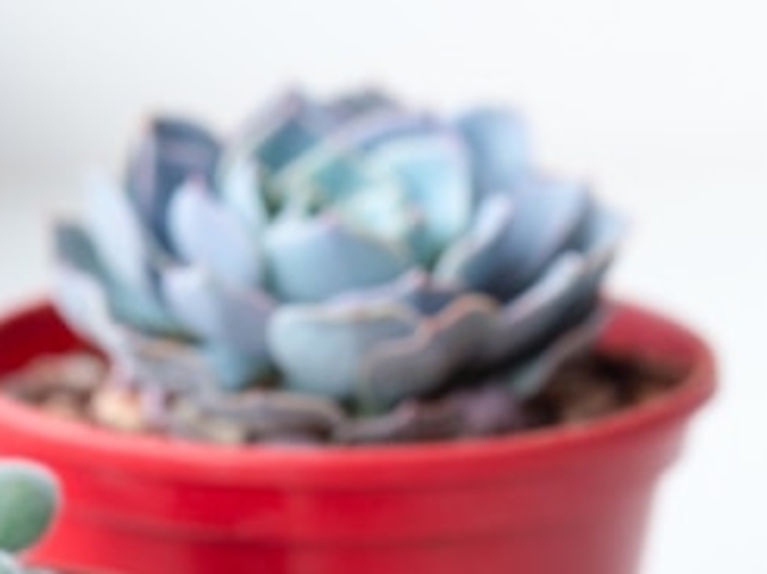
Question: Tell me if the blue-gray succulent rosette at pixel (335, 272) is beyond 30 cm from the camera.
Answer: Yes.

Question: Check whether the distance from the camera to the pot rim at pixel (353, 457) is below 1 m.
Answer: Yes.

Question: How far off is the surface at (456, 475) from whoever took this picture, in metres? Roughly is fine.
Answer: Approximately 0.54 m.

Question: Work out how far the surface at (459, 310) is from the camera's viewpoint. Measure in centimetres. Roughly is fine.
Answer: Approximately 54 cm.

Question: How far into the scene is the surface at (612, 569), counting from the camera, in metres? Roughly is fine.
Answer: Approximately 0.56 m.

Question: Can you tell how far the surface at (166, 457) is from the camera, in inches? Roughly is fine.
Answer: Approximately 21 in.

